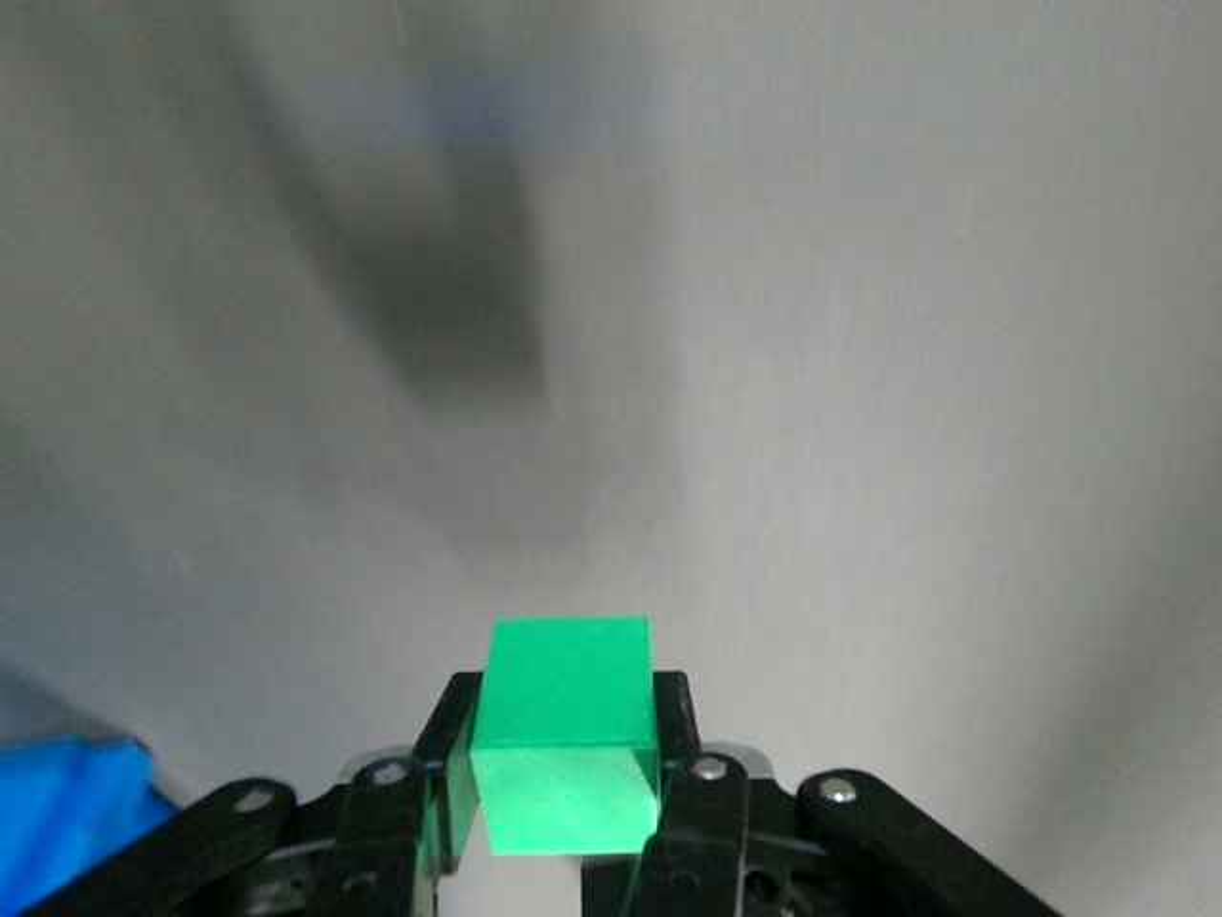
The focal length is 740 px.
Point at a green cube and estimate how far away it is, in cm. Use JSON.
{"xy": [566, 736], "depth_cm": 13.6}
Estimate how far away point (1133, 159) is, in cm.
17.8
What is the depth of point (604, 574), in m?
0.260
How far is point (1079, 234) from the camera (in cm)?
19.0
